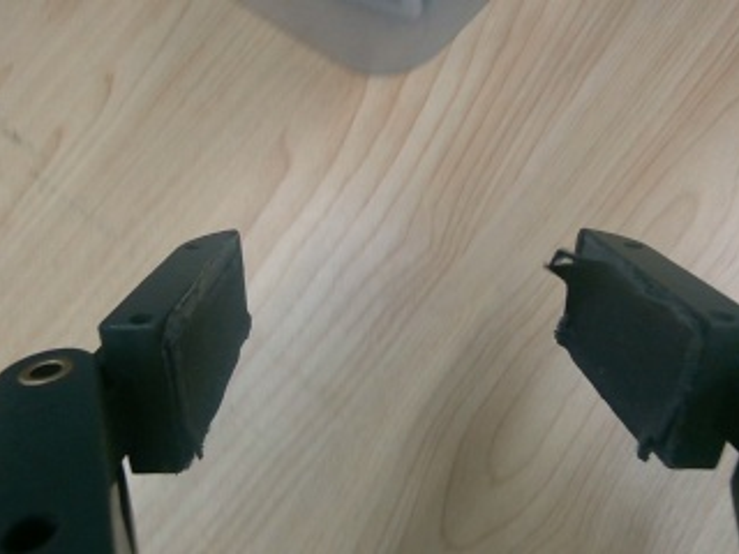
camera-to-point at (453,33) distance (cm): 19.0
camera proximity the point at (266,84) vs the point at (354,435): point at (354,435)
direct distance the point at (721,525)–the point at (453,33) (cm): 17.7
